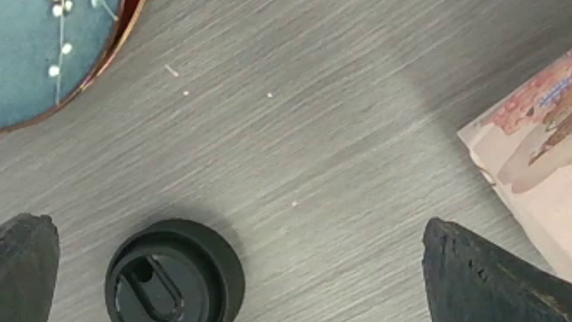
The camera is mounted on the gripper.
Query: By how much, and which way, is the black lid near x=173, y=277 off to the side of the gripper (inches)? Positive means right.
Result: -1.8
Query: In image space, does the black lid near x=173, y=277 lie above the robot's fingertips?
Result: no
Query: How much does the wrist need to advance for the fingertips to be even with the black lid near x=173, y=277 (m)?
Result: 0.128
